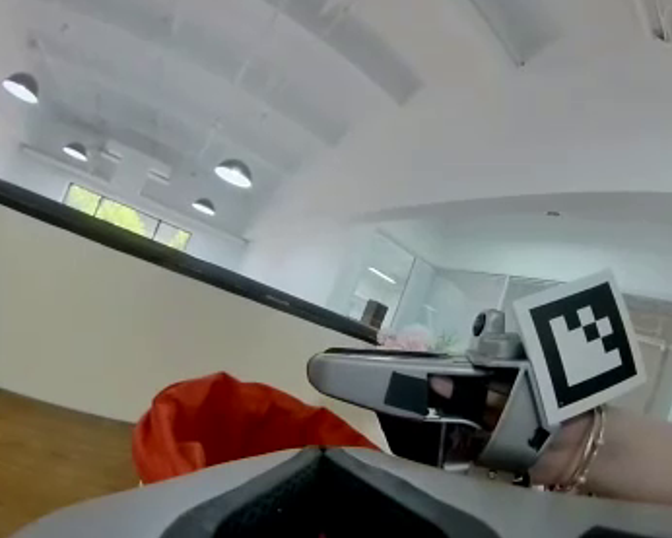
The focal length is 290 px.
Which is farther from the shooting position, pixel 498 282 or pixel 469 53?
pixel 498 282

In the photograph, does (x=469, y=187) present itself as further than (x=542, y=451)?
Yes

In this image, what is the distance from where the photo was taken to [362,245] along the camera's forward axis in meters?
3.65

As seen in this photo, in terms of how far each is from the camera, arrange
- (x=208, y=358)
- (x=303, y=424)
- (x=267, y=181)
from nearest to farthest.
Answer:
(x=303, y=424) → (x=208, y=358) → (x=267, y=181)

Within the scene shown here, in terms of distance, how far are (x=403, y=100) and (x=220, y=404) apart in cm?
377.8

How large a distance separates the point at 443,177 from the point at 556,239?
1760 mm

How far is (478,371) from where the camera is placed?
0.14 meters

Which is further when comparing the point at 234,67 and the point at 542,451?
the point at 234,67

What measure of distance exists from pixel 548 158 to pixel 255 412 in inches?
86.48

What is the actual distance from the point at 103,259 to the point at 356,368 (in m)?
0.40

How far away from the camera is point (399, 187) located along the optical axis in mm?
2793

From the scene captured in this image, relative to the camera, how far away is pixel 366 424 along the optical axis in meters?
0.62

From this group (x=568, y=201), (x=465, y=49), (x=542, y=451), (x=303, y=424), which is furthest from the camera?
(x=465, y=49)

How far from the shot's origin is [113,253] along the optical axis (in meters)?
0.36

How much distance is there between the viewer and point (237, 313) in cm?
46.6

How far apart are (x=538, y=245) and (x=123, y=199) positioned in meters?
6.68

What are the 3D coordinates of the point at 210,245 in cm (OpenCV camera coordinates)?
(-237.2, -47.7, 530.0)

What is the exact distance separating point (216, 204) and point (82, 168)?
2.74m

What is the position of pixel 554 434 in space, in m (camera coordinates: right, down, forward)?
(0.107, 0.076, 0.110)

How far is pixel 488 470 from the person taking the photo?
0.13 meters

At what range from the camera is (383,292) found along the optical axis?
13.026ft

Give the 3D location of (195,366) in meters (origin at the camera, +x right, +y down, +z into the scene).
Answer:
(-0.229, 0.155, 0.426)

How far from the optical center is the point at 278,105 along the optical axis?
12.165ft
